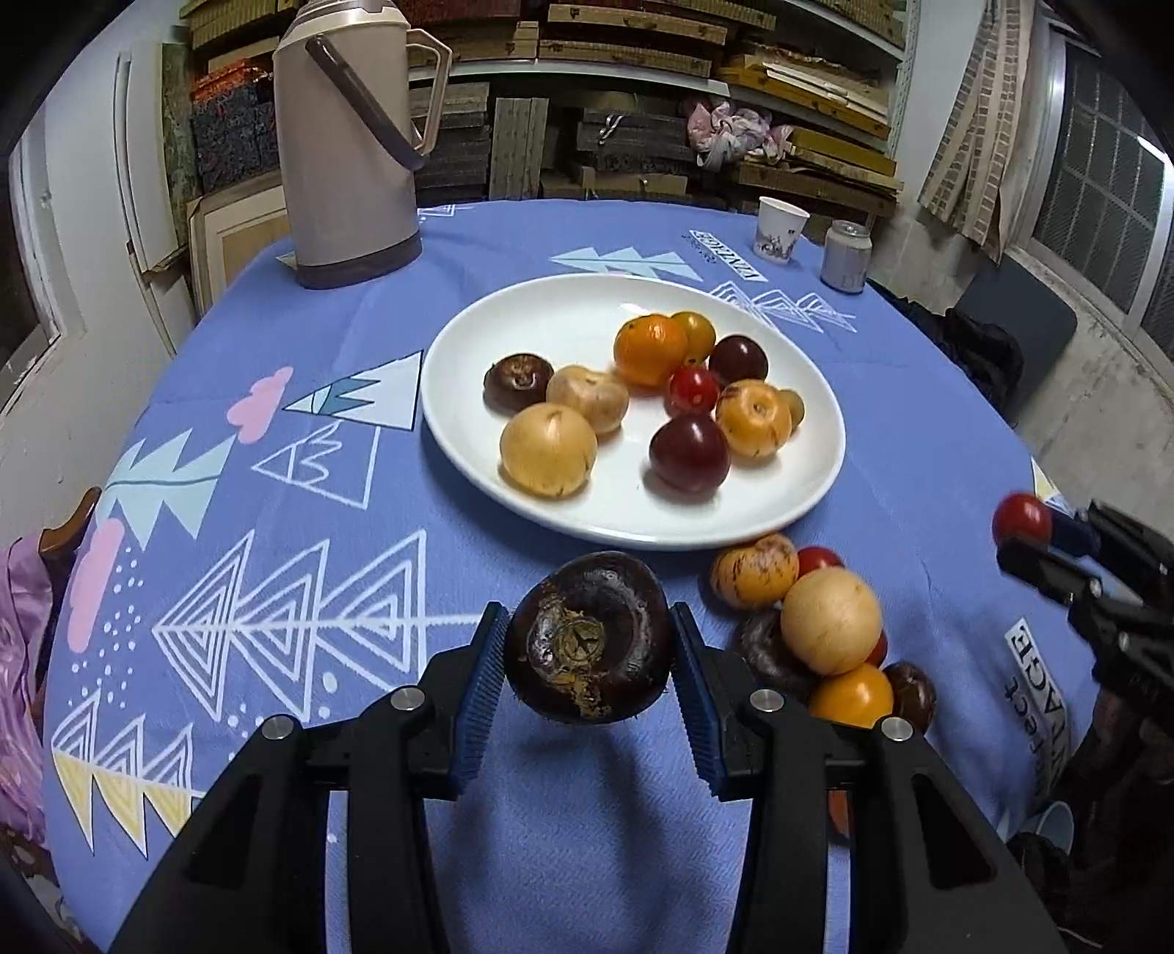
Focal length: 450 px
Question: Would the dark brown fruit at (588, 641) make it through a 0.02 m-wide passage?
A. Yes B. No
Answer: B

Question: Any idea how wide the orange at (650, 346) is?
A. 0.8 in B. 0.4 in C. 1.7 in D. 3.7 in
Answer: C

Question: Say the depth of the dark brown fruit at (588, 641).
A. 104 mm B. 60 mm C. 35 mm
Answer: A

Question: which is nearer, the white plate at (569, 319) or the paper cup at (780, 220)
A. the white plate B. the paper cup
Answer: A

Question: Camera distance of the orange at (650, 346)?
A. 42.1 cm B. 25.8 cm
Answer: B

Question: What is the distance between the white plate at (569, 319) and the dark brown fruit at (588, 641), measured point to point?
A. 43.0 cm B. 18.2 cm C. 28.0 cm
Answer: C

